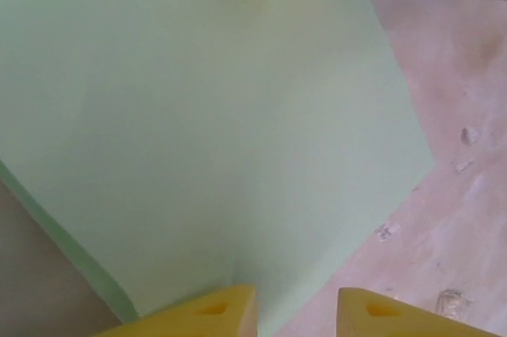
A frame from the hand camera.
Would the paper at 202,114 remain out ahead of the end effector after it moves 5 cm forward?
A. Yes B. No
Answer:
B.
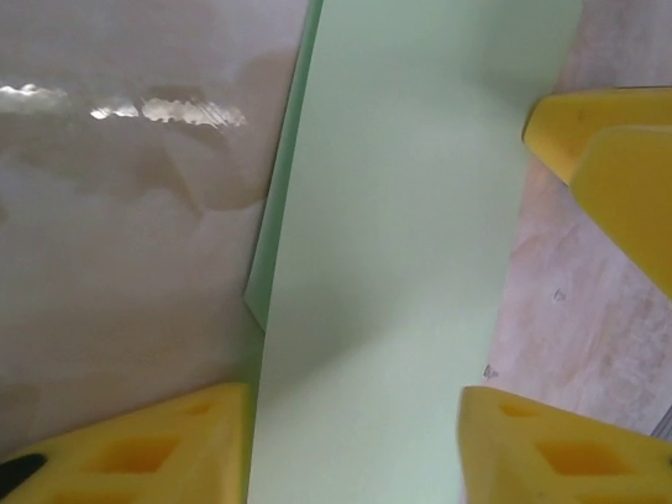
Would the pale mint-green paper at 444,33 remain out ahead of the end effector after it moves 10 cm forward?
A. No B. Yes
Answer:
A.
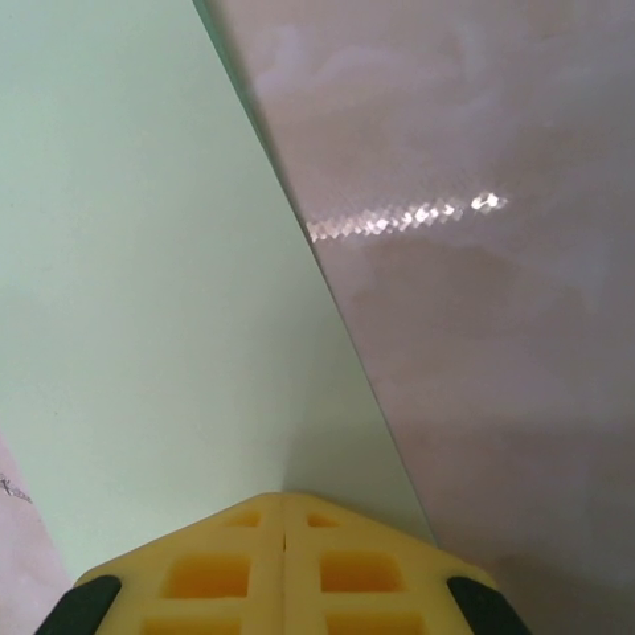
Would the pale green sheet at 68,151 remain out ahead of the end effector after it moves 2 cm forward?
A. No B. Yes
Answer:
B.
